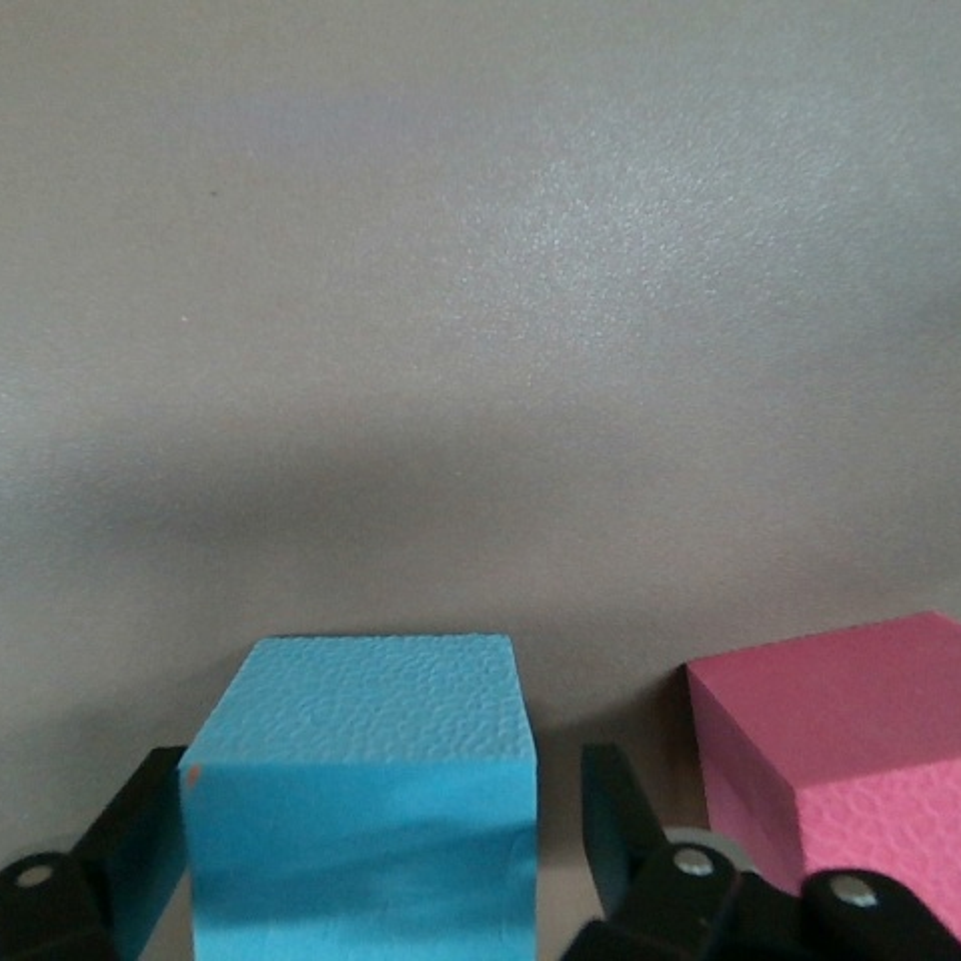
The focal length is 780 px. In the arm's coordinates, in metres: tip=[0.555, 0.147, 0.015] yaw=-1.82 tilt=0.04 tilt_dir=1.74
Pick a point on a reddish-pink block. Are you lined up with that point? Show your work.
Reddish-pink block: pixel (905, 769)
Where the gripper would land: (388, 765)
Offset right in the image ≈ 0.086 m
Offset up in the image ≈ 0.018 m
Image right, in the arm's axes = (cos(yaw), sin(yaw)) = (cos(-1.82), sin(-1.82)) = (-0.247, -0.969)
Image up, in the arm's axes = (-sin(yaw), cos(yaw)) = (0.969, -0.247)
Move = offset right · image right + offset up · image up = 0.086 · (-0.247, -0.969) + 0.018 · (0.969, -0.247) = (-0.004, -0.088) m
Target = tip + move = (0.555, 0.147) + (-0.004, -0.088) = (0.551, 0.059) m
Distance to move = √((-0.004)² + (-0.088)²) = 0.088 m
Lined up (within 0.02 m)? 0.088 ≥ 0.02, so no
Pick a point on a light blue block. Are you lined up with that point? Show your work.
Light blue block: pixel (359, 791)
Where the gripper would land: (388, 765)
Offset right in the image ≈ -0.001 m
Offset up in the image ≈ 0.015 m, ignoring height (the point only appears below the landing spot because of the viewpoint)
Image right, in the arm's axes = (cos(yaw), sin(yaw)) = (cos(-1.82), sin(-1.82)) = (-0.247, -0.969)
Image up, in the arm's axes = (-sin(yaw), cos(yaw)) = (0.969, -0.247)
Move = offset right · image right + offset up · image up = -0.001 · (-0.247, -0.969) + 0.015 · (0.969, -0.247) = (0.015, -0.003) m
Target = tip + move = (0.555, 0.147) + (0.015, -0.003) = (0.570, 0.144) m
Distance to move = √(0.015² + (-0.003)²) = 0.015 m
Lined up (within 0.02 m)? 0.015 < 0.02, so yes
